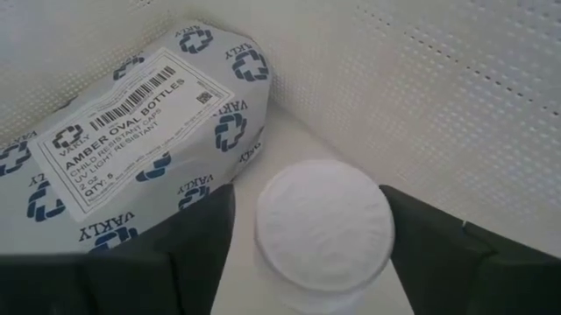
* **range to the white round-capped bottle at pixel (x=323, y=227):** 0.10 m
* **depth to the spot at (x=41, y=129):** 0.20 m
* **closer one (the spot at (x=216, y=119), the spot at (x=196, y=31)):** the spot at (x=216, y=119)
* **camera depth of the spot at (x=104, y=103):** 0.20 m
